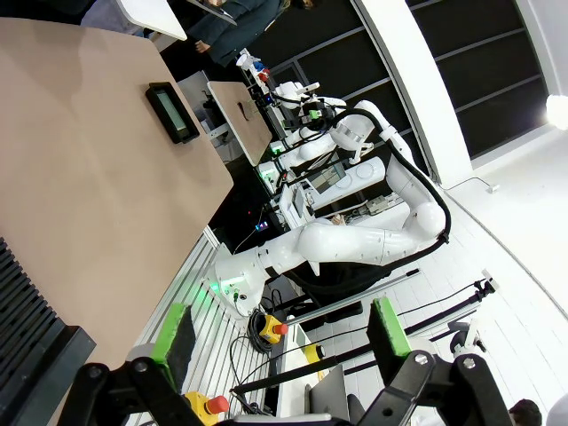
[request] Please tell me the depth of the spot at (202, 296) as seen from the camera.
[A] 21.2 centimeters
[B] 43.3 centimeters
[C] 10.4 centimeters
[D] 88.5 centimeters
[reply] [D] 88.5 centimeters
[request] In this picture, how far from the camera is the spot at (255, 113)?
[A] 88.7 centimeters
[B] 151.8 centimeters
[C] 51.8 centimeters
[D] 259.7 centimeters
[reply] [D] 259.7 centimeters
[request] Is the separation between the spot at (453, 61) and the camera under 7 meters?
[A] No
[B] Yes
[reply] [B] Yes
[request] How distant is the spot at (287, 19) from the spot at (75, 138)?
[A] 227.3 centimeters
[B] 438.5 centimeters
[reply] [B] 438.5 centimeters
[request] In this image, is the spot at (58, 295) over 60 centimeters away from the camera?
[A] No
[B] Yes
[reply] [A] No
